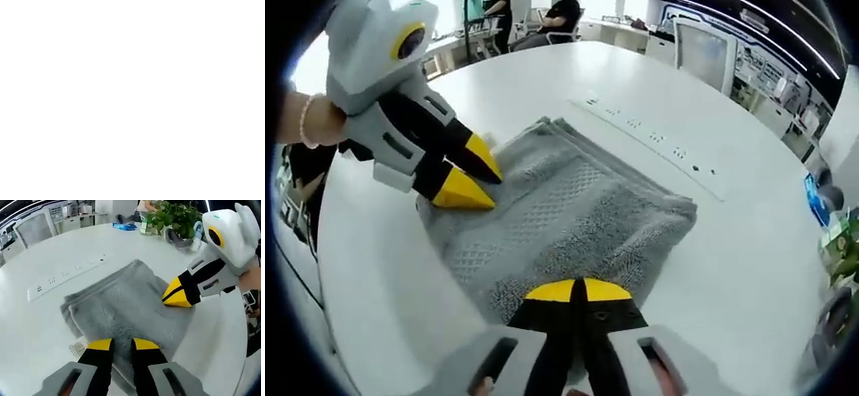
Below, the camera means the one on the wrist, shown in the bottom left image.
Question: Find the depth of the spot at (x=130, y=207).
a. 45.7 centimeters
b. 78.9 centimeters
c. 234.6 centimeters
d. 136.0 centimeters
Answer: c

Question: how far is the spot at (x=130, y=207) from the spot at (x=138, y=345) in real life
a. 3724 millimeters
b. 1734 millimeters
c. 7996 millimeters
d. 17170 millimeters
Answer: a

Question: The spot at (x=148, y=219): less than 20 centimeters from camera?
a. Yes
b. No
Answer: b

